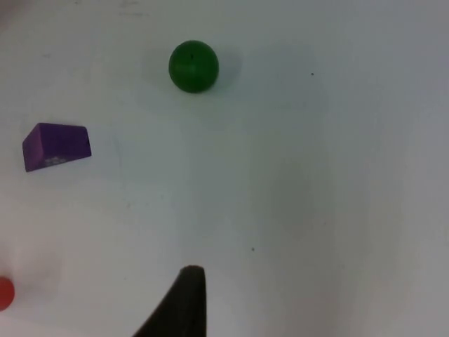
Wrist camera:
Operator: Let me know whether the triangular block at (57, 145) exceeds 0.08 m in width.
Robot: no
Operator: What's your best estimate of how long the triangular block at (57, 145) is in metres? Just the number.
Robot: 0.058
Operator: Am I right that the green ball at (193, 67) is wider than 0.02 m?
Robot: yes
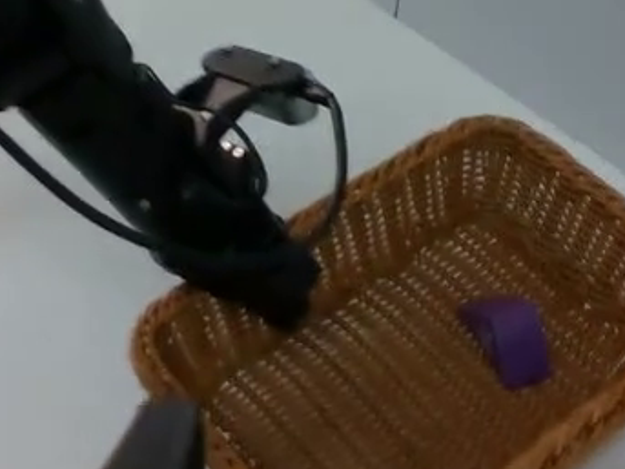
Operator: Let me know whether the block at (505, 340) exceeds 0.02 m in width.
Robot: yes
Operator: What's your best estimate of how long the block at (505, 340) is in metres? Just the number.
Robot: 0.059
